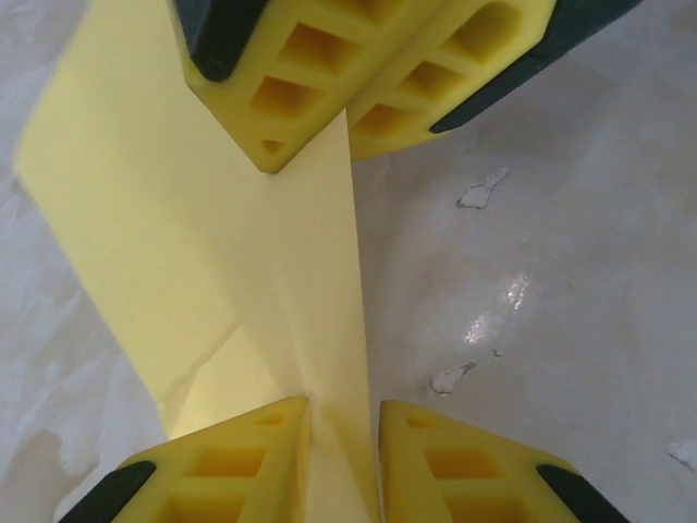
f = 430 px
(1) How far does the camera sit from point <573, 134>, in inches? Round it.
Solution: 5 in
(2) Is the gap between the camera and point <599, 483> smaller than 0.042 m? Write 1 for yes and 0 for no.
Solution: 0
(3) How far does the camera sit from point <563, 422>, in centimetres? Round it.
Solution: 10 cm
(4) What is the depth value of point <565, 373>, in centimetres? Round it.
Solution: 11 cm
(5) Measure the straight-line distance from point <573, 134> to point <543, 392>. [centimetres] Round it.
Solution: 7 cm
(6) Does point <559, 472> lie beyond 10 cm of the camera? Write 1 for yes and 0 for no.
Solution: 0
